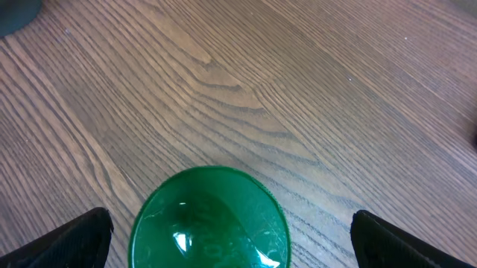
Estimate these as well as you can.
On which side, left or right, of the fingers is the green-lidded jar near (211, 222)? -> Confirmed: left.
